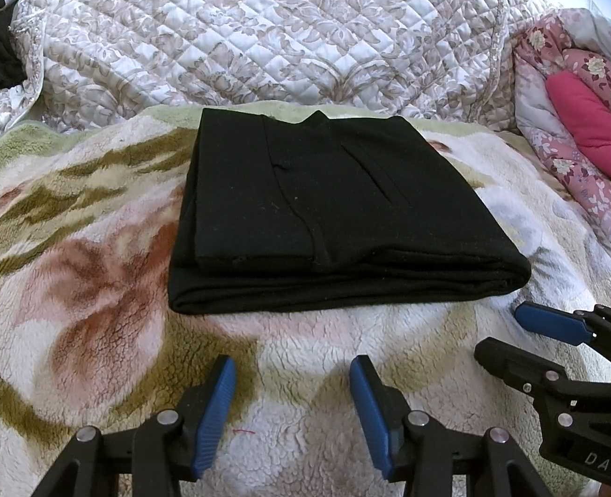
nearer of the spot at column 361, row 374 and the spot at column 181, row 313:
the spot at column 361, row 374
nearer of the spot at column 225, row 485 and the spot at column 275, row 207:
the spot at column 225, row 485
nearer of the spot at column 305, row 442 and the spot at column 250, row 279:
the spot at column 305, row 442
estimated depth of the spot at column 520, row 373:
9.6 cm
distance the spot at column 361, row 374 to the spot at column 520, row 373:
8.0 cm
